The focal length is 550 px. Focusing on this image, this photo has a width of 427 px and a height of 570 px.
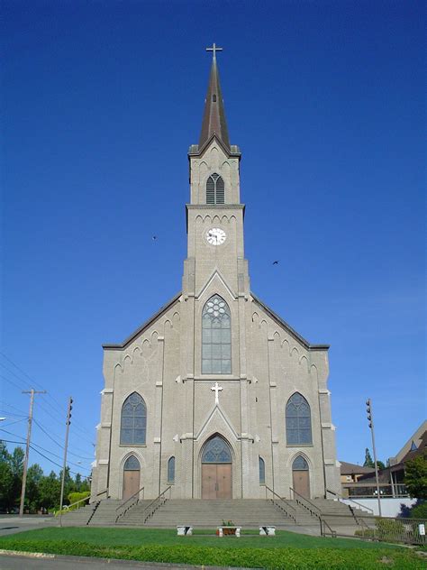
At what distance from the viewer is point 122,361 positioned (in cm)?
3719

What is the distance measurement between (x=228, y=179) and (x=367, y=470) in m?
50.5

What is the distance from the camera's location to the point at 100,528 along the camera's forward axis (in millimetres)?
24000

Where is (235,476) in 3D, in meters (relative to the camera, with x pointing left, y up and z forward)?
(-1.34, -11.65, 33.28)

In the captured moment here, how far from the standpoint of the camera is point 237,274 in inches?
1522

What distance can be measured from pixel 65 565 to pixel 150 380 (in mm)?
23410

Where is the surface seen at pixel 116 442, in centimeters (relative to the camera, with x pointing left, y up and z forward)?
(624, -1012, 3522)

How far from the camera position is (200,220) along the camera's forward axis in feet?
132

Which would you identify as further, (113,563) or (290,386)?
(290,386)

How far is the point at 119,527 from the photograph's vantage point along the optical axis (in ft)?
84.3

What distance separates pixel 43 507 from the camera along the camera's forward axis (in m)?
68.1

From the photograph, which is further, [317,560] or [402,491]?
[402,491]

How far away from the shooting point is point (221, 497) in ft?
109

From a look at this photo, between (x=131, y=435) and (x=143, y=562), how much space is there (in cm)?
2232

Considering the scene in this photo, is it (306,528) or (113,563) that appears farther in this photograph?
(306,528)

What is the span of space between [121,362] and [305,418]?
1294 cm

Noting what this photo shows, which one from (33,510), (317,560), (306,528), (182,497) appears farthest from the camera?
(33,510)

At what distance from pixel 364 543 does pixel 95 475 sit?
2028 centimetres

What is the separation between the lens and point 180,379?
35.3 meters

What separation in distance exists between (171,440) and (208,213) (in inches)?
645

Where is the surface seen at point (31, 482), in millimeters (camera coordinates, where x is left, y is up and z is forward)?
(21198, -23091, 63875)

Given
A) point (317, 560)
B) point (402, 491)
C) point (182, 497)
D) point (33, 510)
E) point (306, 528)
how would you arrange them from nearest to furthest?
1. point (317, 560)
2. point (306, 528)
3. point (182, 497)
4. point (402, 491)
5. point (33, 510)

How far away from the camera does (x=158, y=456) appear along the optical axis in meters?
34.7
